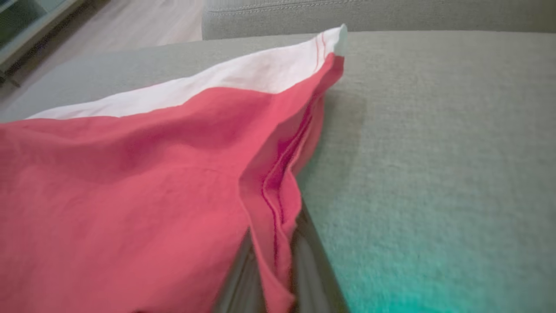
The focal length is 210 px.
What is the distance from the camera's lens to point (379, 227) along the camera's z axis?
88 millimetres

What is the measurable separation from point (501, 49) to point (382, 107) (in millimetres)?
94

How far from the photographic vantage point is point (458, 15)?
253 millimetres

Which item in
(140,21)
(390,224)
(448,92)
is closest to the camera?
(390,224)

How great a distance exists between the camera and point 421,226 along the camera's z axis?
0.084 meters

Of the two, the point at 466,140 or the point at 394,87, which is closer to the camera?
the point at 466,140

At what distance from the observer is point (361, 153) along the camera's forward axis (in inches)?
4.19

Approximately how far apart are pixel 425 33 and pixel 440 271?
0.166 m

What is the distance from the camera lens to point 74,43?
4.782ft

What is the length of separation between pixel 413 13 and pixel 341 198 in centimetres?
31.3

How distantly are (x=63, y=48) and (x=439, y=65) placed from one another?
7.605ft

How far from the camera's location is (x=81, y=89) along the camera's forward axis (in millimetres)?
239

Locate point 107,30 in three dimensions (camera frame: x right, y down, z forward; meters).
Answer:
(-1.174, -0.985, 1.406)

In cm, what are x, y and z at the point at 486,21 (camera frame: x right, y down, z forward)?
(25.7, -18.8, 24.6)

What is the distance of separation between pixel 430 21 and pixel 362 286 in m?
0.343

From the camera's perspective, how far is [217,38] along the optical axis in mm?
379

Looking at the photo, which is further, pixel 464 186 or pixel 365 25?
pixel 365 25

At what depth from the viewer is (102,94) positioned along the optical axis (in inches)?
8.45

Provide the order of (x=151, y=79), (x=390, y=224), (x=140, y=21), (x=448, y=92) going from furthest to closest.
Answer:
1. (x=140, y=21)
2. (x=151, y=79)
3. (x=448, y=92)
4. (x=390, y=224)

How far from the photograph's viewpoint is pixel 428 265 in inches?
3.04

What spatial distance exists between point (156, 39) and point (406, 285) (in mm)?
1488

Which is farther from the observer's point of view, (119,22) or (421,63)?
(119,22)

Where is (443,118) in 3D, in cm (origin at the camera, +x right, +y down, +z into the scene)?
(8.4, -2.9, 10.7)
